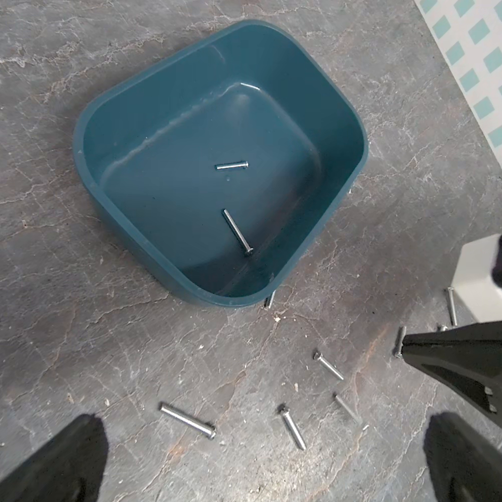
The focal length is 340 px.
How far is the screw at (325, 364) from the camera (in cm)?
31.3
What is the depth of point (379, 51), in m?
0.518
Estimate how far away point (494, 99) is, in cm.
63.0
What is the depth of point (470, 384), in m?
0.236
